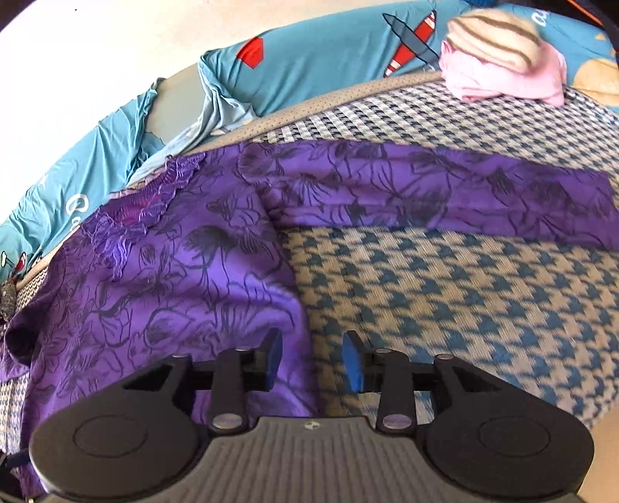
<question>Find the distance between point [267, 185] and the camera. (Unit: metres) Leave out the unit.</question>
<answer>0.30</answer>
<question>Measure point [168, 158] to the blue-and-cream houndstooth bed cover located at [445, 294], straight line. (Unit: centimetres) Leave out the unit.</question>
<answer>47</answer>
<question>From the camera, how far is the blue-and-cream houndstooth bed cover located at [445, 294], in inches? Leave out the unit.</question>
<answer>7</answer>
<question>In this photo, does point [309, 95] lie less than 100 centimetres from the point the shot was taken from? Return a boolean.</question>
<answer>true</answer>
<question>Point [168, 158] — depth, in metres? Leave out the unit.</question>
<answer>0.43</answer>
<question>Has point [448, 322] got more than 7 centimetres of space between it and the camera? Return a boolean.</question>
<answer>true</answer>
